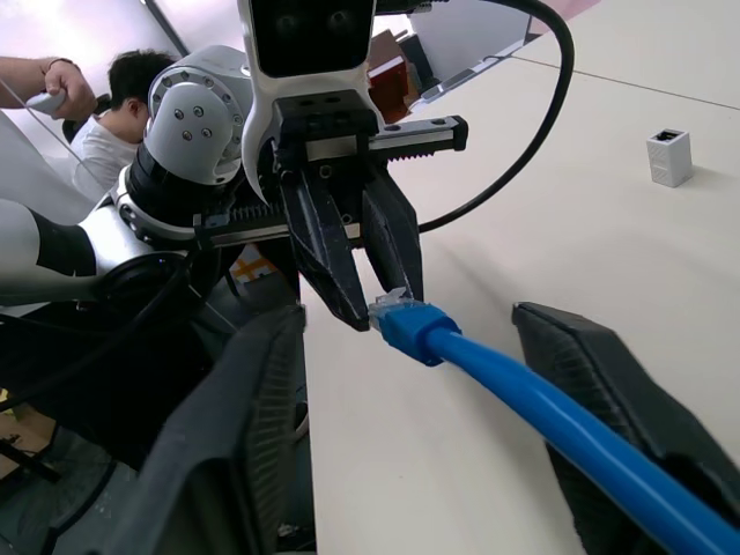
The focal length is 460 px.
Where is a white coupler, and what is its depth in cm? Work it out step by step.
Location: (670, 156)
Edges: (667, 128), (672, 186)
Size in the image = √((672 − 667)² + (186 − 128)²) = 58 px
Physical size ≈ 3.9 cm
Distance = focal length × physical size / size in the image = 460 × 3.9 / 58 = 30.9 cm
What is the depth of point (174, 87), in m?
0.23
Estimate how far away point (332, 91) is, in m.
0.17
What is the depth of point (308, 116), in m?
0.16
